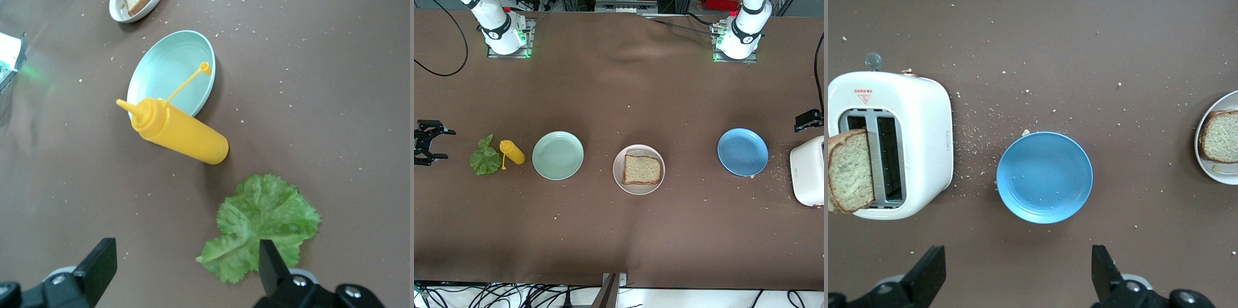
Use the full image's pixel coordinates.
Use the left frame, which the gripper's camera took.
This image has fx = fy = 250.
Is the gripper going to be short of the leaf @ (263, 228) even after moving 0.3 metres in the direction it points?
No.

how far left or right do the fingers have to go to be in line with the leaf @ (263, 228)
Right 0.081 metres.

